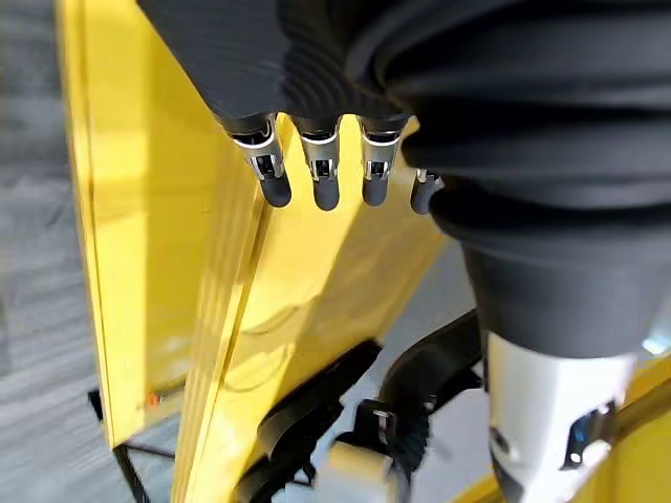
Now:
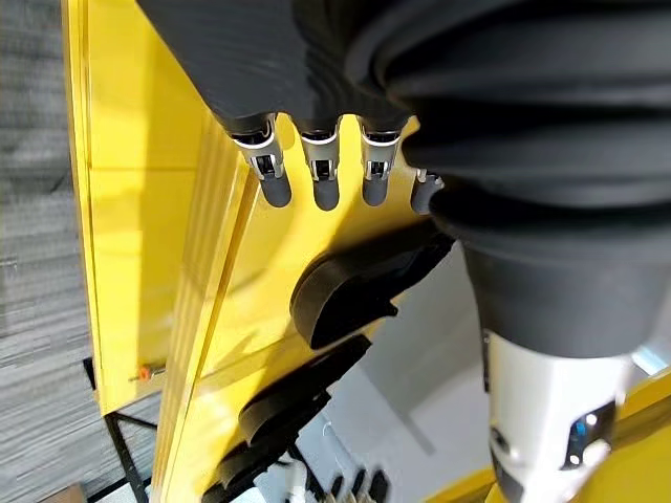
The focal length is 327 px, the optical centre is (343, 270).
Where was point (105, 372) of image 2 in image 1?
[112, 401]
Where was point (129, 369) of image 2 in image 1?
[137, 396]
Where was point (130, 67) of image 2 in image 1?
[130, 94]
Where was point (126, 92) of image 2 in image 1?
[126, 119]
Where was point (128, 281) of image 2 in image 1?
[133, 305]
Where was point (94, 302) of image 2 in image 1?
[101, 326]
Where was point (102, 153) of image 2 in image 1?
[105, 179]
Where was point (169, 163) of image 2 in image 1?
[170, 185]
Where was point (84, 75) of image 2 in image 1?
[86, 105]
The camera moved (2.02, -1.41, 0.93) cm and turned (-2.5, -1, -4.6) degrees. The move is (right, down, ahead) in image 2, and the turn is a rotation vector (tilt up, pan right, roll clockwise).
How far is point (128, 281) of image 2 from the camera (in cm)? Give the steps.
Match in image 1: (133, 305)
Lens distortion: small
With the camera's turn undone = (133, 305) rotated by (2.5, 1, 4.6) degrees = (140, 274)
Parallax in x = 140 - 128 = 12 px
Pixels from centre = 140 - 343 = -203 px
Depth = (focal length * move right - pixels from centre * move ahead) / parallax = (327 * 2.02 - (-203) * 0.93) / 12 = (660.54 - (-188.79)) / 12 = 849.33 / 12 = 70.8 cm
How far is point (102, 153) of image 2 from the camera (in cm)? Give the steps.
Match in image 1: (105, 179)
Lens distortion: small
With the camera's turn undone = (105, 179) rotated by (2.5, 1, 4.6) degrees = (119, 146)
Parallax in x = 119 - 102 = 17 px
Pixels from centre = 119 - 343 = -224 px
Depth = (focal length * move right - pixels from centre * move ahead) / parallax = (327 * 2.02 - (-224) * 0.93) / 17 = (660.54 - (-208.32)) / 17 = 868.86 / 17 = 51.1 cm
